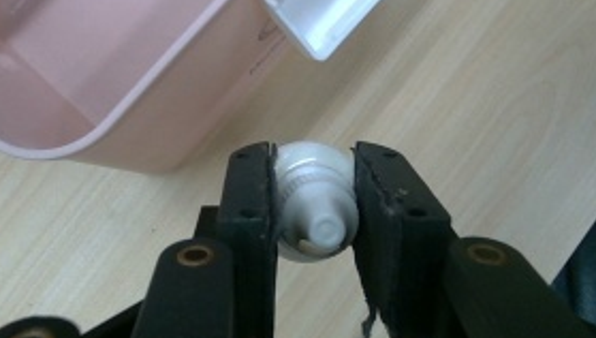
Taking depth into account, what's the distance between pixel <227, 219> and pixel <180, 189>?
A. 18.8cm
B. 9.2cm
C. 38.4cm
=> A
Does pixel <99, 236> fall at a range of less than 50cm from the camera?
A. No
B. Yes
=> B
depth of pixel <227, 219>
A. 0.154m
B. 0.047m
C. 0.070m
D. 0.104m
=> C
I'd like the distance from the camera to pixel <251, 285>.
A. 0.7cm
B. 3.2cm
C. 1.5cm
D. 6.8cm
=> D
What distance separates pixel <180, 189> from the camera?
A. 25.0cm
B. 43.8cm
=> A
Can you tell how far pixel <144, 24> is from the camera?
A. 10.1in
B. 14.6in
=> A
